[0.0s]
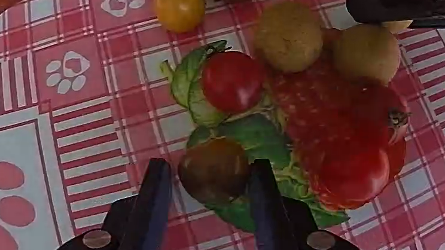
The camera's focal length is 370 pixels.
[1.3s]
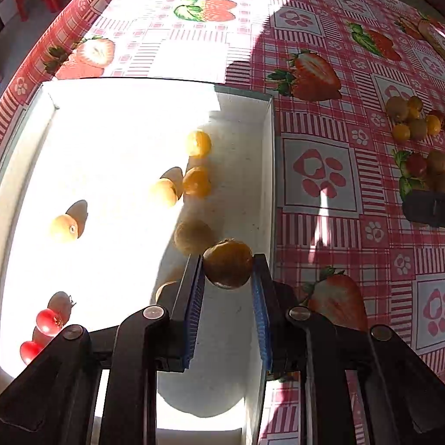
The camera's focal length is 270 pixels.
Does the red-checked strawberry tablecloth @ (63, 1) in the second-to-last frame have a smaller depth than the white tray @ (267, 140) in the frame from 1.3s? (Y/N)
Y
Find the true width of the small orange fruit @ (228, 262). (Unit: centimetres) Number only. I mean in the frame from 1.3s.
2.2
